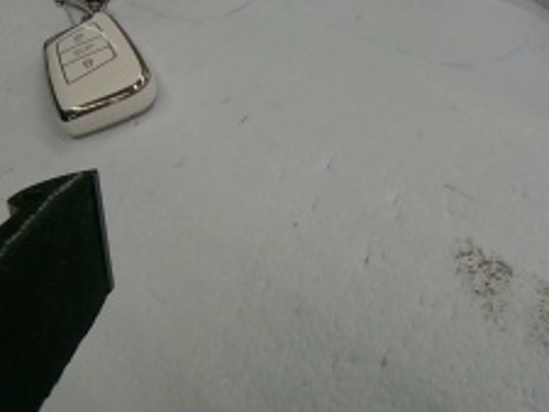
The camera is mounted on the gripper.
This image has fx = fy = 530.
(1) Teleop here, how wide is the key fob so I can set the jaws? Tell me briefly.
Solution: The width across the key fob works out to 0.037 metres.
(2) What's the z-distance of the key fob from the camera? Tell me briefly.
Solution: The key fob sits 0.213 metres from the camera.
